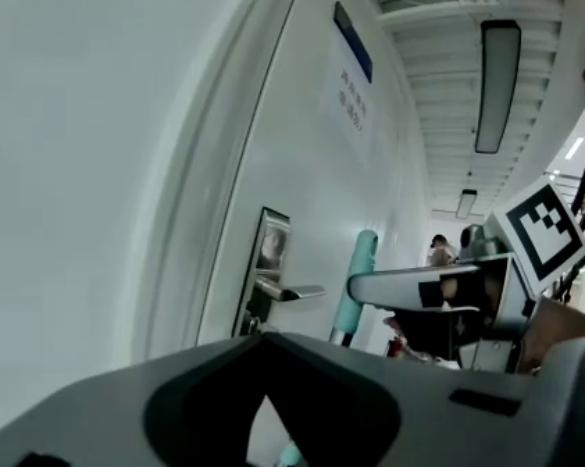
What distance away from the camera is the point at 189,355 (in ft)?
0.23

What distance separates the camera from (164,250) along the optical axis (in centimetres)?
16.9

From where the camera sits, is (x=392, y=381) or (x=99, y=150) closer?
(x=392, y=381)

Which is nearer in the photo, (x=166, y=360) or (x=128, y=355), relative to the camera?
(x=166, y=360)

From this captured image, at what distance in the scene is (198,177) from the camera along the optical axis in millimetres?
192

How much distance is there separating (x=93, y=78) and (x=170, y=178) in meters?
0.10

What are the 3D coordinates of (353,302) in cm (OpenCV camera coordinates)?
(5.6, 6.2, 18.3)

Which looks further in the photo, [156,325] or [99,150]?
[156,325]

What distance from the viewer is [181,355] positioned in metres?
0.07

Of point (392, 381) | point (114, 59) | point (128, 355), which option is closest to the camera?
point (392, 381)

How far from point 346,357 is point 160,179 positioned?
0.18 metres

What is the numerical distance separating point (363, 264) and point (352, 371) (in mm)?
133

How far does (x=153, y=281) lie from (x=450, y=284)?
248mm

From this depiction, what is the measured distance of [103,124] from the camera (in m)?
0.11

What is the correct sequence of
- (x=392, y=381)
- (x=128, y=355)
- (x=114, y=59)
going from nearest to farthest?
1. (x=392, y=381)
2. (x=114, y=59)
3. (x=128, y=355)

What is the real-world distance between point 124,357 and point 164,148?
0.641ft

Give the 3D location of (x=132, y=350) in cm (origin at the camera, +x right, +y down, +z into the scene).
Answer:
(-14.5, 11.2, 14.7)

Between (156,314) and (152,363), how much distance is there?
0.14 meters

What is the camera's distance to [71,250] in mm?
101

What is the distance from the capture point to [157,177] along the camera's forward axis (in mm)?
152

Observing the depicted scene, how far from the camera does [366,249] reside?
194mm

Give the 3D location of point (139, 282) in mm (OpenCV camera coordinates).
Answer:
(-131, 44, 151)

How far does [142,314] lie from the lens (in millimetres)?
155
